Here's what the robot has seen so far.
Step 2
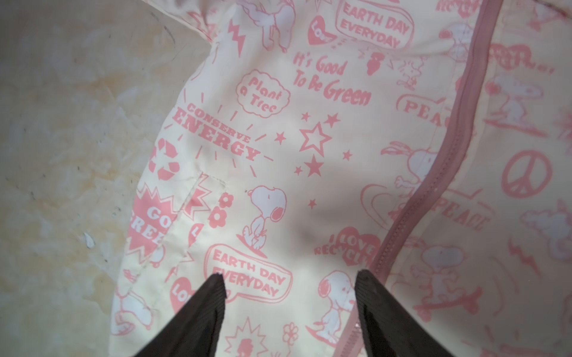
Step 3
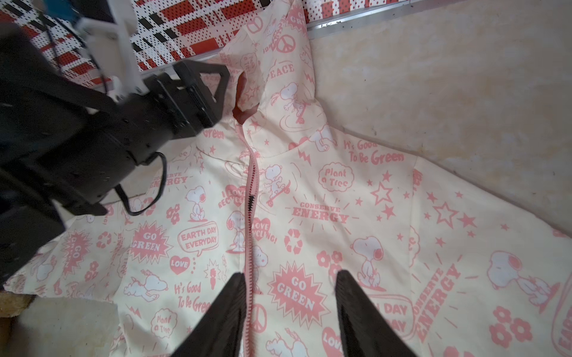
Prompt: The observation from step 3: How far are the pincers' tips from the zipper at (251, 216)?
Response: 0.208m

